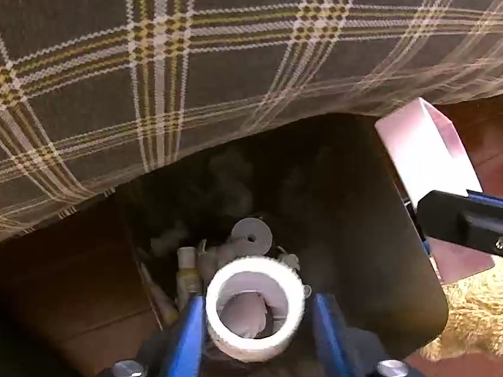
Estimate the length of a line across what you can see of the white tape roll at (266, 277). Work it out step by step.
Actual span ≈ 3.4 cm
Edge pixels: (254, 256), (254, 361)
Apparent span = 361 - 256 = 105 px
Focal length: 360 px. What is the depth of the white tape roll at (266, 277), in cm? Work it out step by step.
Depth = focal length * actual span / apparent span = 360 * 3.4 / 105 = 11.7 cm
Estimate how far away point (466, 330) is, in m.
0.308
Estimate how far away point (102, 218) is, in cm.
39.5
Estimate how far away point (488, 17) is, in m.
0.100
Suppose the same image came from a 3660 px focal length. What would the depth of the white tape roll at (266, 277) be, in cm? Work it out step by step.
Depth = focal length * actual span / apparent span = 3660 * 3.4 / 105 = 118.5 cm
